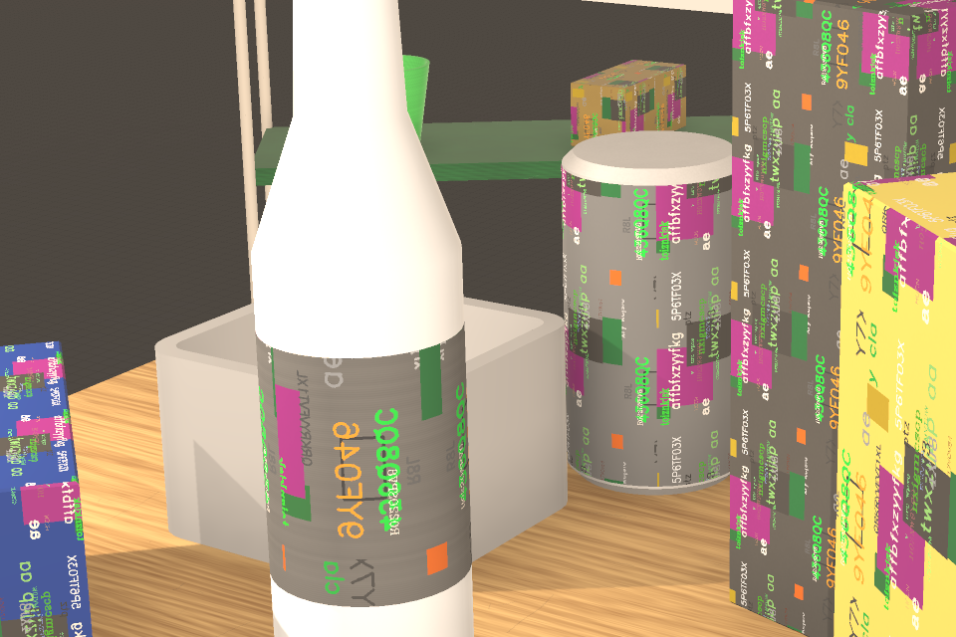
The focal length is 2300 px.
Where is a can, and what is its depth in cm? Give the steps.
Location: (648, 310)
Endpoints: (646, 130), (646, 494)
Size in the image = 494 - 130 = 364 px
True size ≈ 13.3 cm
Distance from the camera = focal length * true size / size in the image = 2300 * 13.3 / 364 = 84.0 cm
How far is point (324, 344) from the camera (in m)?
0.634
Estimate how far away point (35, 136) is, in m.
4.566
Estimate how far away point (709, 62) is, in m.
5.078
